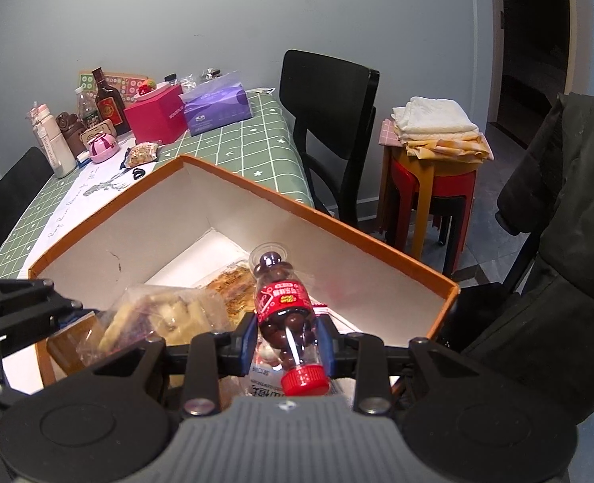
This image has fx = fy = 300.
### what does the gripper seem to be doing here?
picking up or placing a bottle at the box

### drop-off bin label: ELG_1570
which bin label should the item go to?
ELG_1570

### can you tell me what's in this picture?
a black gripper is around a clear bottle with a red cap over an open box of packaged food, with a green checked table, black chairs and a stool of folded cloths behind.

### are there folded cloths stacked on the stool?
yes, there are

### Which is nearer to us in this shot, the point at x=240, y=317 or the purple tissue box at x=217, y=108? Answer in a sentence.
Out of the point at x=240, y=317 and the purple tissue box at x=217, y=108, closest to the camera is the point at x=240, y=317.

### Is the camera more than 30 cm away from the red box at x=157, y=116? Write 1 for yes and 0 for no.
1

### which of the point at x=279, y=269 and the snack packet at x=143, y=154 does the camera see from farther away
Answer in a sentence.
Of the point at x=279, y=269 and the snack packet at x=143, y=154, the one farther from the camera is the snack packet at x=143, y=154.

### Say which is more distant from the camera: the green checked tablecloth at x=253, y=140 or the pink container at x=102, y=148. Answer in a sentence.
Of the green checked tablecloth at x=253, y=140 and the pink container at x=102, y=148, the one sitting further away is the pink container.

